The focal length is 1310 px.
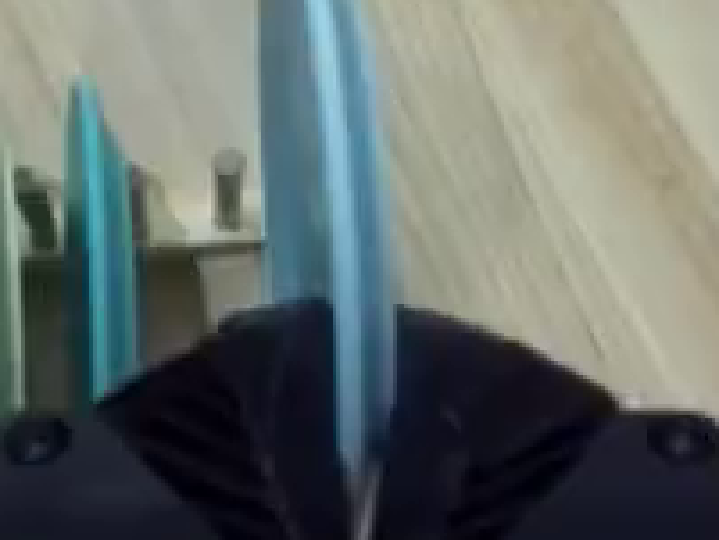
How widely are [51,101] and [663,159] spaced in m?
0.19

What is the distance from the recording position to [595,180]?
400 millimetres

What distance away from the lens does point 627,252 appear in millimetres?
397

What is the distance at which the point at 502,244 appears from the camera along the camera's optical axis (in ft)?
1.29

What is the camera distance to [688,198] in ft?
1.32

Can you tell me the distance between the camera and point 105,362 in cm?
25.5

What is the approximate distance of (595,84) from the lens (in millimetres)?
406

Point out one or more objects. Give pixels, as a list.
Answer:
- light blue plate [316,155]

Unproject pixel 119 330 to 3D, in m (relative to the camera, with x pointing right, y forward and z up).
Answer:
(-0.047, 0.259, -0.012)

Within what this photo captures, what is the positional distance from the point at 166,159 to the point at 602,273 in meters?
0.14

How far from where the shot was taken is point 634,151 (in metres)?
0.40

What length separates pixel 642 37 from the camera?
1.348 ft

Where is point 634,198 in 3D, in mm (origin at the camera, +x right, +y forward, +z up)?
(84, 400, 22)

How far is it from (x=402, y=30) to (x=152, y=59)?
7.7cm
